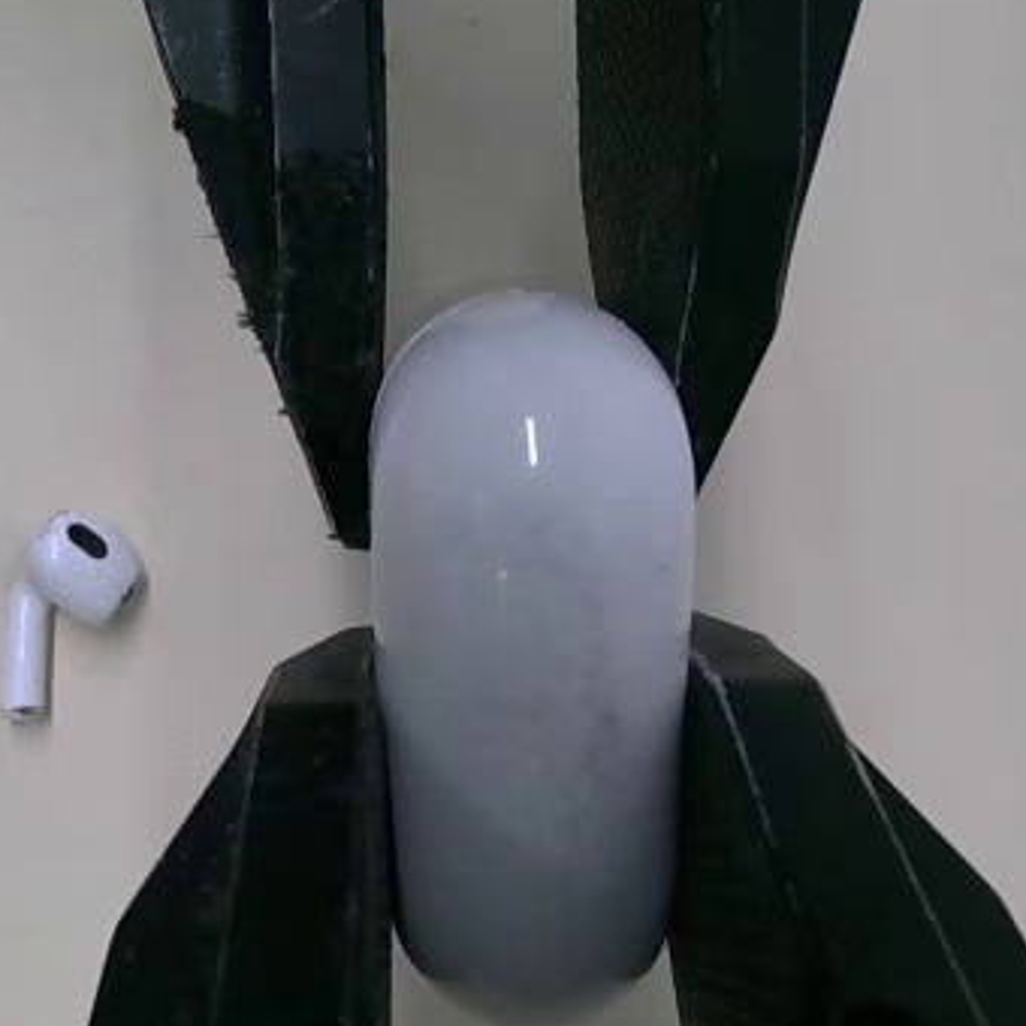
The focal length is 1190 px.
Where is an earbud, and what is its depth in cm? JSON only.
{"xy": [86, 571], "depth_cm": 16.6}
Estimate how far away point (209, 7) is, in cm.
7.4
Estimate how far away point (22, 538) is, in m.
0.174
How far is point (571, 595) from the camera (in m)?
0.070
